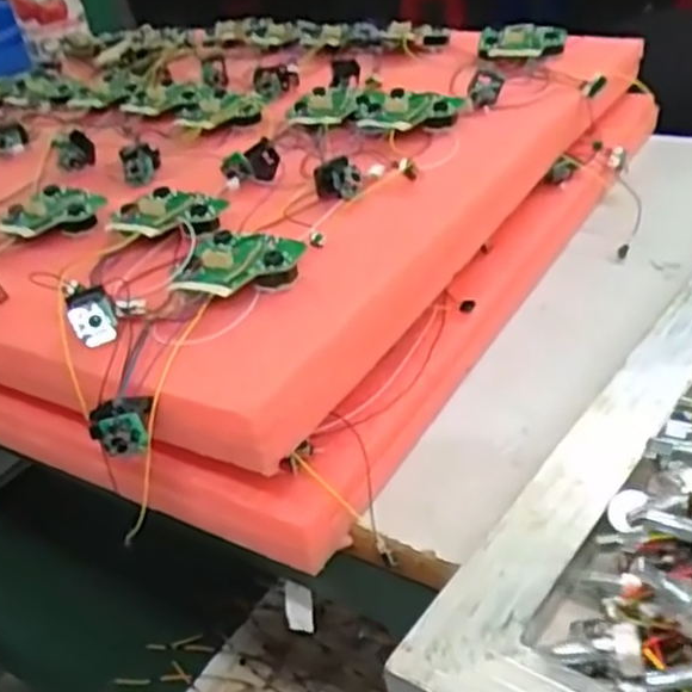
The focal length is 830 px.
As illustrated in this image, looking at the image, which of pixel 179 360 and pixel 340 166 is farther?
pixel 340 166

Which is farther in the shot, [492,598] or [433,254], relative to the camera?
[433,254]

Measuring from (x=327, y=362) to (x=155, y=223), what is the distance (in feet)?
0.424

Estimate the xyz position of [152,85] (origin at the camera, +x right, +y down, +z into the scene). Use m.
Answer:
(-0.135, -0.180, 0.585)

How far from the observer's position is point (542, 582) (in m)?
0.278

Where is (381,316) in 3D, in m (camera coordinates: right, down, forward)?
(0.015, -0.012, 0.357)

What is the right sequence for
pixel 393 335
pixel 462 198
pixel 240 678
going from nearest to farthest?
pixel 393 335
pixel 462 198
pixel 240 678

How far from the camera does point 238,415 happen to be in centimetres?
29.9

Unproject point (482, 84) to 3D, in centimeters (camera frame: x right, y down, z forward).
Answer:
(7.8, -15.0, 49.8)

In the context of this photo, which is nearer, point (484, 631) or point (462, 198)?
point (484, 631)

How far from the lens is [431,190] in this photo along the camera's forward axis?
427 mm

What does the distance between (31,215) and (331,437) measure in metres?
0.216

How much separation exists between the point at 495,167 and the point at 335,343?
0.161m

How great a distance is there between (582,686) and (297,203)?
26.6cm

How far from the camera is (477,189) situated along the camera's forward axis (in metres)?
0.427

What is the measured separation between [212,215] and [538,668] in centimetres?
26.3

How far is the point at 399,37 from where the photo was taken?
583 millimetres

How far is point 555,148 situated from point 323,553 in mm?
285

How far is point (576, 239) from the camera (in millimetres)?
495

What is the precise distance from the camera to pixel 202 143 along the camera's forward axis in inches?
20.65

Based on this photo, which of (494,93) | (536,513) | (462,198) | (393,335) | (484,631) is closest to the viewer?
(484,631)

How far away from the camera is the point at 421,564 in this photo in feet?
1.048

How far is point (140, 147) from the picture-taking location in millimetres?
487
